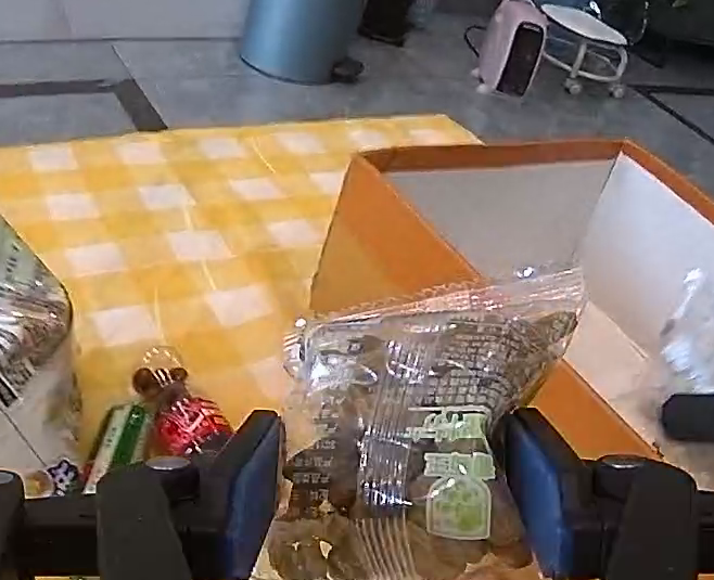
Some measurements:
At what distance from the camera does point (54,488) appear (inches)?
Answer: Its depth is about 11.3 inches.
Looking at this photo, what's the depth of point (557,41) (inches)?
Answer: I'd say 83.4 inches.
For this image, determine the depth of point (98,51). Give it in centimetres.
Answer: That's 159.1 centimetres.
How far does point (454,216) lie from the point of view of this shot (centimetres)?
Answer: Point (454,216) sits about 43.4 centimetres away.
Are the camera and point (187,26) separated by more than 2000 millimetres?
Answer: no
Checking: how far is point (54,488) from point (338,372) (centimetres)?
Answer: approx 19.3 centimetres
